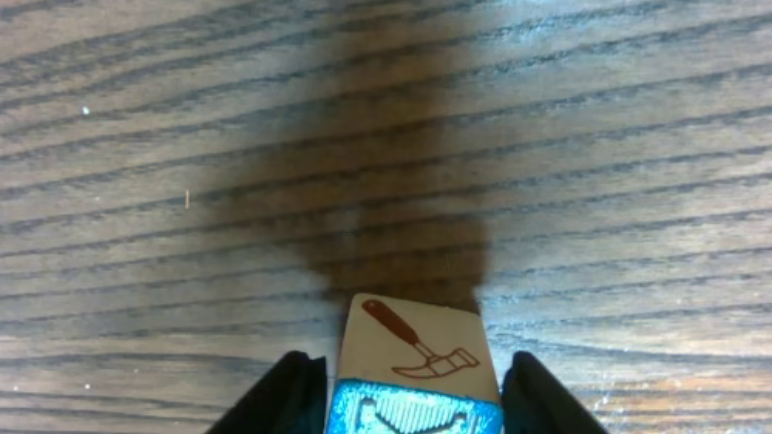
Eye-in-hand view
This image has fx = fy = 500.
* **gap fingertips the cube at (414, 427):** 1.3 cm
